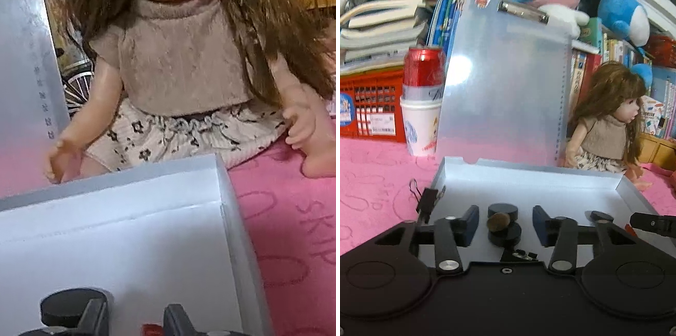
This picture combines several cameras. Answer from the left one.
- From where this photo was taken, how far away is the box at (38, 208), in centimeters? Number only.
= 27.1
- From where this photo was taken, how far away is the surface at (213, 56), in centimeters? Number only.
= 28.8
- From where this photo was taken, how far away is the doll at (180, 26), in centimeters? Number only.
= 28.1
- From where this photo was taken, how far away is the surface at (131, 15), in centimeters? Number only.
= 28.6
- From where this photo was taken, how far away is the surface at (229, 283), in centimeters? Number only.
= 21.2
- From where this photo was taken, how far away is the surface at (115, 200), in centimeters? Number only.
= 26.9
